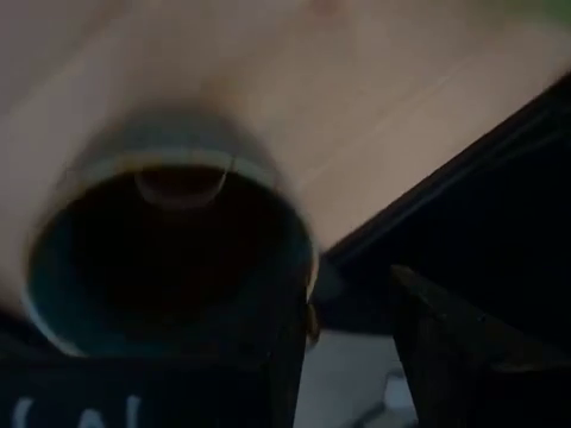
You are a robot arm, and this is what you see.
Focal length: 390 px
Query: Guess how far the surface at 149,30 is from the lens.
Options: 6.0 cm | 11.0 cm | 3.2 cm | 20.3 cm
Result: 20.3 cm
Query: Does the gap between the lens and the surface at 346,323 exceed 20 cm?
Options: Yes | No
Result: Yes
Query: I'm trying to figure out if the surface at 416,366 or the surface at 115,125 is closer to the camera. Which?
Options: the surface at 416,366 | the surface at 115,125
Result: the surface at 416,366
